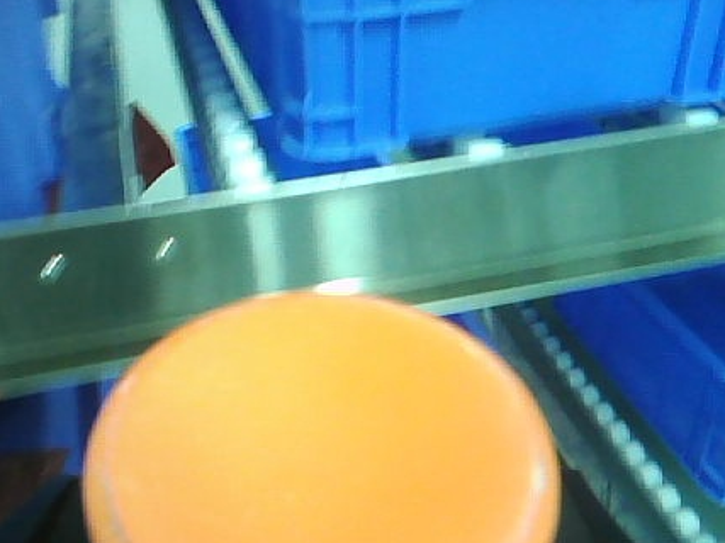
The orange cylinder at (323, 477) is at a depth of 79 millimetres.
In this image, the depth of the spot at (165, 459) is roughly 80 millimetres.
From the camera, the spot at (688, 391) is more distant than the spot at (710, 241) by 382 millimetres.
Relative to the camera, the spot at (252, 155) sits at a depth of 562 millimetres.
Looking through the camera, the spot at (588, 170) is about 502 millimetres away.
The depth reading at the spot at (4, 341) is 420 millimetres.
